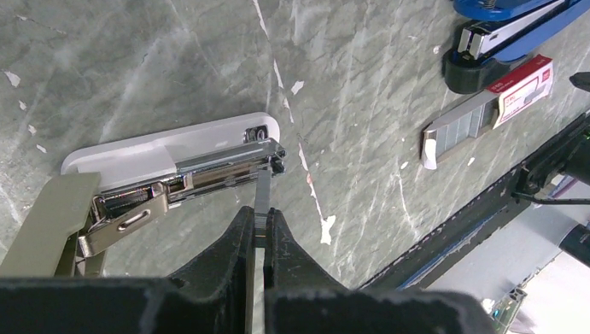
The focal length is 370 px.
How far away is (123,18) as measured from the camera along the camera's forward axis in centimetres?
14.0

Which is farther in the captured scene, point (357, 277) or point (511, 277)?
point (511, 277)

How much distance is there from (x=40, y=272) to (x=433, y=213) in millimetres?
359

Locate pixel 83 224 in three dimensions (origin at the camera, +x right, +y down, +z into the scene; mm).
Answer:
(-72, 19, 121)

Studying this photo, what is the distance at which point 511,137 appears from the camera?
1.303ft

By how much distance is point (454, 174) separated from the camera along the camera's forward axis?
36.8cm

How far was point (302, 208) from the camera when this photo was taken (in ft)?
0.861

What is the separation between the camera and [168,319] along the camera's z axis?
3.6 cm

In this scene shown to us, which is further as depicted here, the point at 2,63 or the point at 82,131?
the point at 82,131

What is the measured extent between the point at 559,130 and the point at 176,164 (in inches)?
19.23

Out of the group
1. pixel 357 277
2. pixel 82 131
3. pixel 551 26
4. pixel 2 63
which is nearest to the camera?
pixel 2 63

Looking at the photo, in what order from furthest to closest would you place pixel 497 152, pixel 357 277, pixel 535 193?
1. pixel 535 193
2. pixel 497 152
3. pixel 357 277

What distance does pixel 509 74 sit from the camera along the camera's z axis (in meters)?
0.316

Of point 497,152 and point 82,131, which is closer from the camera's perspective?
point 82,131

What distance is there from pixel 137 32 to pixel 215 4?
3.5 cm

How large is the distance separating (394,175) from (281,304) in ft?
0.940

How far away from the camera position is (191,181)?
161mm

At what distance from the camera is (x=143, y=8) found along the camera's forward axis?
0.467ft

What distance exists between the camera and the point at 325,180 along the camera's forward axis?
0.261 meters

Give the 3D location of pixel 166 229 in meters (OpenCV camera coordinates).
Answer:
(-0.073, 0.035, 0.205)

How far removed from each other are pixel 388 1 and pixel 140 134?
0.152 meters

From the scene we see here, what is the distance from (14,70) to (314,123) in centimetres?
15.0

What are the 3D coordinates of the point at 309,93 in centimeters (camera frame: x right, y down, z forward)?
(0.8, -4.2, 21.2)
